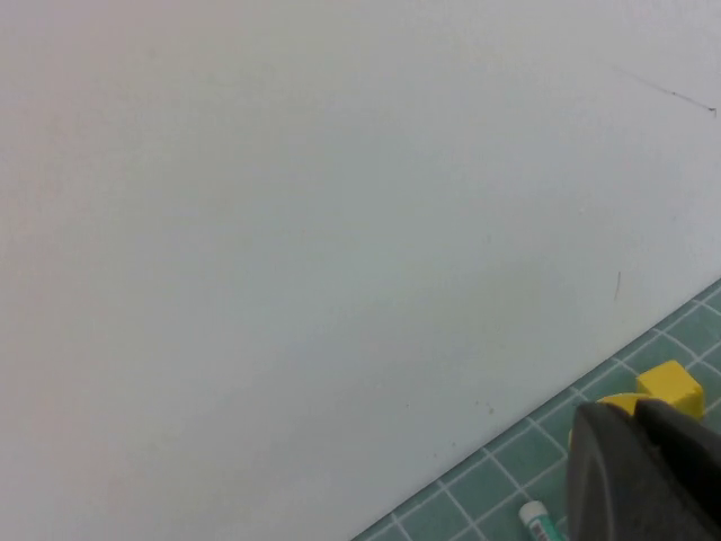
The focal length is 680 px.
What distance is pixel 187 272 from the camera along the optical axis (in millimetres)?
397

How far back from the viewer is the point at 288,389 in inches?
18.91

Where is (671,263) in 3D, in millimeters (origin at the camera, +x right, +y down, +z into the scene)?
(278, -13, 621)

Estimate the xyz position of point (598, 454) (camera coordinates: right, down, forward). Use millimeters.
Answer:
(33, 25, 96)

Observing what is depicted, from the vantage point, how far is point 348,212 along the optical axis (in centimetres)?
43.1

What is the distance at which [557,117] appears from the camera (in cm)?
47.5

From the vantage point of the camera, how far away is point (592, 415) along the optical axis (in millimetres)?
108

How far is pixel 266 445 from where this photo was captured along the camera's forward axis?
19.58 inches

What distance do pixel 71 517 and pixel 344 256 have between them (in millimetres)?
244

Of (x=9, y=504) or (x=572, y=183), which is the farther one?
(x=572, y=183)

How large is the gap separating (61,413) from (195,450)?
0.317 feet

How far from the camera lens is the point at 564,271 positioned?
22.02 inches

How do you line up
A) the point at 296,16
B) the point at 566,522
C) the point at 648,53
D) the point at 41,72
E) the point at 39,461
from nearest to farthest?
the point at 41,72 → the point at 296,16 → the point at 39,461 → the point at 648,53 → the point at 566,522

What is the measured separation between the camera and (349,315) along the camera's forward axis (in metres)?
0.473

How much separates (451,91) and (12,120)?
0.801ft

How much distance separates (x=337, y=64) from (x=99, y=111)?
0.128 metres

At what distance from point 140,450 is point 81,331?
0.336 feet

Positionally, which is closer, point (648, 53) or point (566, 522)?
point (648, 53)

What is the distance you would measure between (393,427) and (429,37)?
0.995 ft

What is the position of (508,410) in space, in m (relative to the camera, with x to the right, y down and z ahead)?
(0.131, 0.119, 0.617)

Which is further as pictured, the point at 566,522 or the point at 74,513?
the point at 566,522

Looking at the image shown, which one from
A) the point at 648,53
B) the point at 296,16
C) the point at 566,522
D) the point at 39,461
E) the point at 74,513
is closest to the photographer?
the point at 296,16

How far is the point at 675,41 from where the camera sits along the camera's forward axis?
49.3cm
